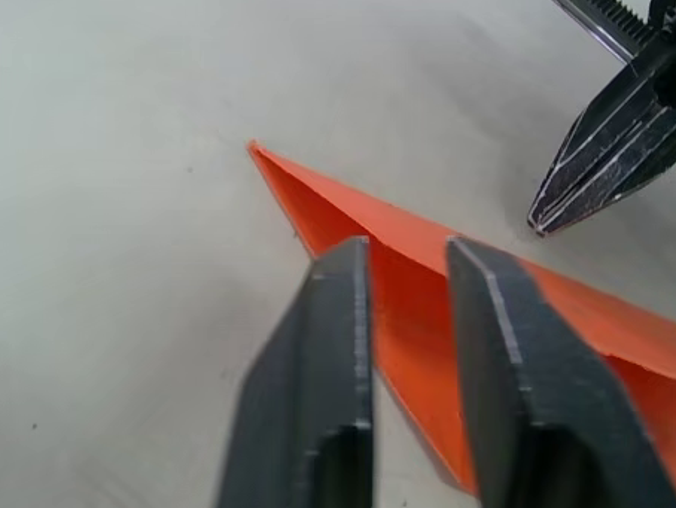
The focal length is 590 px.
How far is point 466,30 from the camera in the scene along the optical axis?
0.249 meters

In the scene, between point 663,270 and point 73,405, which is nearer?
point 73,405

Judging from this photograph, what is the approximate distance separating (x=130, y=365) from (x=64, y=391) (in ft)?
0.043

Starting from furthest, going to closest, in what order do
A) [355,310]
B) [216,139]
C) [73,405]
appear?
[216,139] > [73,405] > [355,310]

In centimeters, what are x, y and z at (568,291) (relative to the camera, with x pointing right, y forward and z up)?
(6.8, 17.2, -1.1)

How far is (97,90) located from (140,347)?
0.268ft

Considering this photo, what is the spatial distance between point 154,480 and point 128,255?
5.2cm

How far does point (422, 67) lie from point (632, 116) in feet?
0.274

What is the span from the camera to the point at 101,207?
147mm

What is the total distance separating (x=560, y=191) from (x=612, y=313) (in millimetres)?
40

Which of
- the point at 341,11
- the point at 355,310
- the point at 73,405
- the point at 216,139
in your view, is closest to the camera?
the point at 355,310

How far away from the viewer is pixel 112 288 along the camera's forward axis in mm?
136

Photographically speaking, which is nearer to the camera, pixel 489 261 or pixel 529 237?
pixel 489 261

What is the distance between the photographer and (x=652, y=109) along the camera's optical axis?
0.166 m

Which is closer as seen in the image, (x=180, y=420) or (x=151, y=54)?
(x=180, y=420)

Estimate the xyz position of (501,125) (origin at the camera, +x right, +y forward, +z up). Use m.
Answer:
(0.062, 0.218, 0.049)

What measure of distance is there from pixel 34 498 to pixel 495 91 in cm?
20.0

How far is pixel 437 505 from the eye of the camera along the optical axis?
0.428 feet

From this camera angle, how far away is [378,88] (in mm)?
208

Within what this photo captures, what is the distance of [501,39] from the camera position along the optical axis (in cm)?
25.4

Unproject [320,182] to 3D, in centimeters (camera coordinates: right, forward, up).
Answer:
(-0.5, 16.9, 2.1)

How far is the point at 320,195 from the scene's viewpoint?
0.532 ft

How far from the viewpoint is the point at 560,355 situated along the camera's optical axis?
2.61 inches
